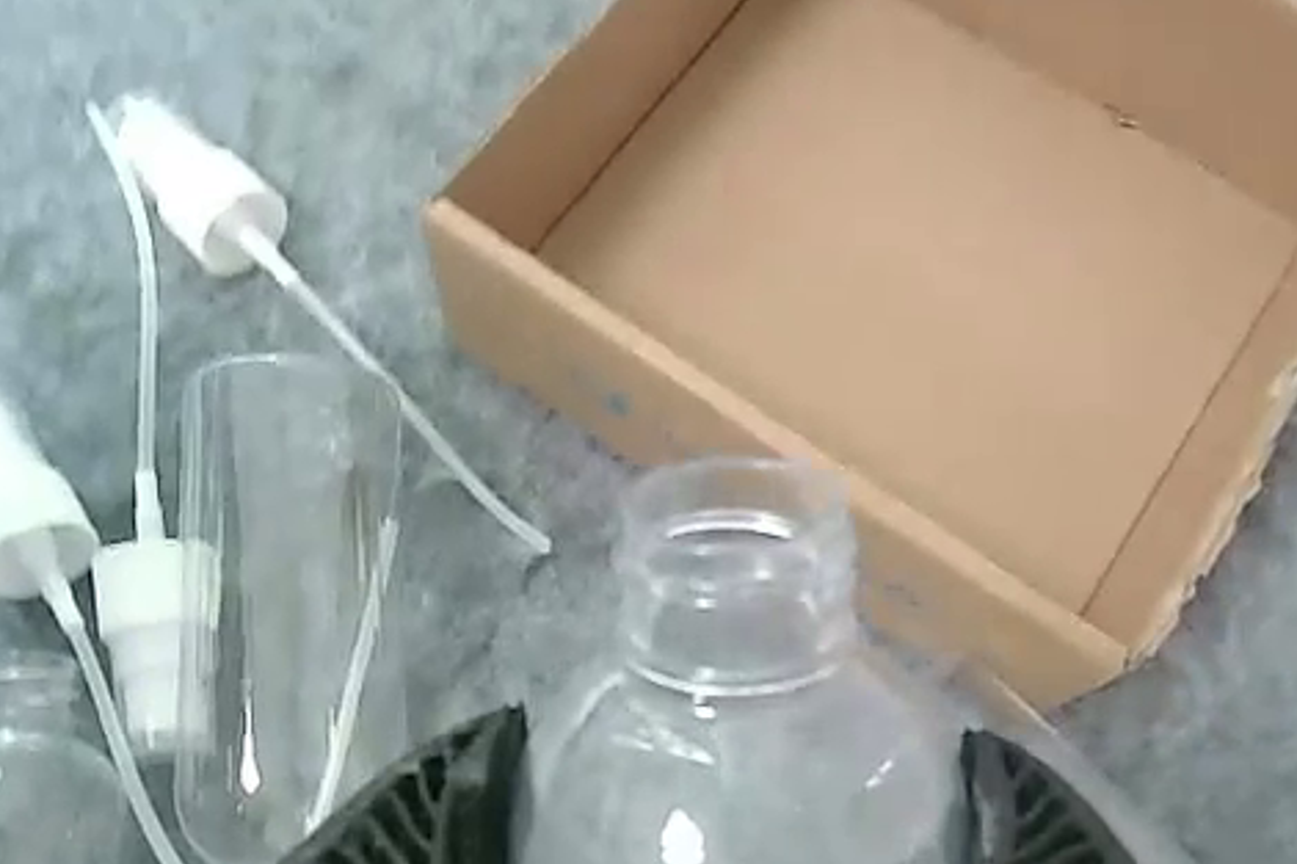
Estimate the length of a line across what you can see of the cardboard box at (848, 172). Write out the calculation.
Physical span ≈ 16.5 cm
Opposite edges: (592, 29), (1283, 415)
Apparent span = sqrt((1283 - 592)^2 + (415 - 29)^2) = 792 px
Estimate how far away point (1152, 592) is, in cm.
24.2
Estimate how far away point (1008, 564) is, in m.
0.28
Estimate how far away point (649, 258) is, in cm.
30.9
